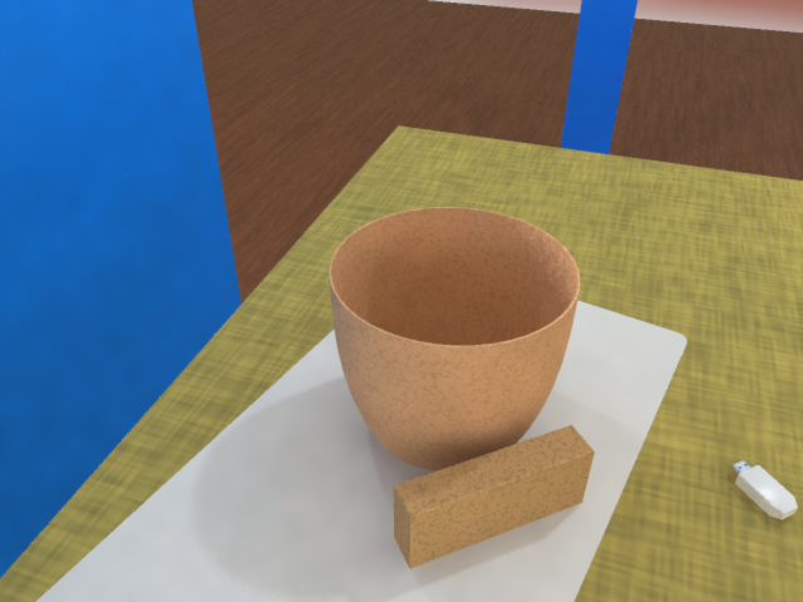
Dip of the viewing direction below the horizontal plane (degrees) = 36
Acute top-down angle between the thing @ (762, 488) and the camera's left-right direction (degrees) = 65
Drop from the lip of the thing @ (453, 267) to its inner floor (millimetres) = 125
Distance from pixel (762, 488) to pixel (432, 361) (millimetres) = 239
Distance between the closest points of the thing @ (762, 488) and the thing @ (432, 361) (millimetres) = 130
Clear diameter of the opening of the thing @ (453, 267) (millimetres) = 154
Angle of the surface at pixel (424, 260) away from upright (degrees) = 4
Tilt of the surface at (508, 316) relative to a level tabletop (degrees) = 78
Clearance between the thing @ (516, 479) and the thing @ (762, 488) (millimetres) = 106
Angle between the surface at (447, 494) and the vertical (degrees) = 89
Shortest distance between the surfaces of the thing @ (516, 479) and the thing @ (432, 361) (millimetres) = 11
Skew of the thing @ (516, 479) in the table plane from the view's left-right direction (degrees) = 23
